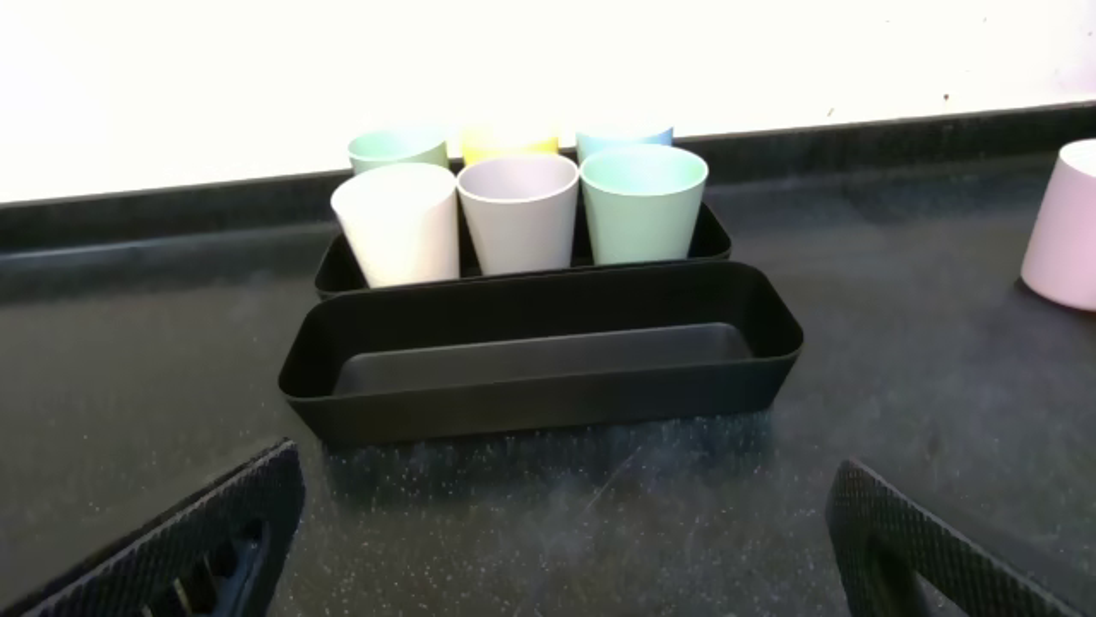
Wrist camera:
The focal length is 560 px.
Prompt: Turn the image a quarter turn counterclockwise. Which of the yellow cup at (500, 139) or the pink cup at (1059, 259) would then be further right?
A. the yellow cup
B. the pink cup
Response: B

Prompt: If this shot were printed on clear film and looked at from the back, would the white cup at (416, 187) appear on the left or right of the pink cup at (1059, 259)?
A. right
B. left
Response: A

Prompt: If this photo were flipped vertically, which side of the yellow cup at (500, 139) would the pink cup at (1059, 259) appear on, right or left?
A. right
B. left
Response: A

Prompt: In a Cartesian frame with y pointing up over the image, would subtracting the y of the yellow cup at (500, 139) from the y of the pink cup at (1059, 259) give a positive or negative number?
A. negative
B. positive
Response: A

